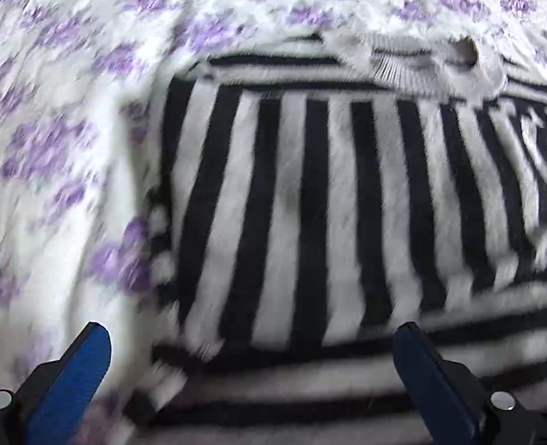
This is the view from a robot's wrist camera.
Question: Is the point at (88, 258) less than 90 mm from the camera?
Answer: No.

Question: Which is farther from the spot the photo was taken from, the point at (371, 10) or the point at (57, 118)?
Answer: The point at (371, 10).

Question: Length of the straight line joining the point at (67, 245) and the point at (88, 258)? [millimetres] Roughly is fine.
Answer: ~15 mm.

